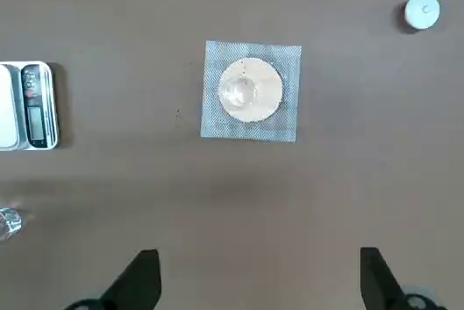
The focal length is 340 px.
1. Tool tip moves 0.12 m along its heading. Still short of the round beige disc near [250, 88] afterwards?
Yes.
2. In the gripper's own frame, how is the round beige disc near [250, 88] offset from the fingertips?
Left 3 cm, then up 8 cm, then forward 29 cm.
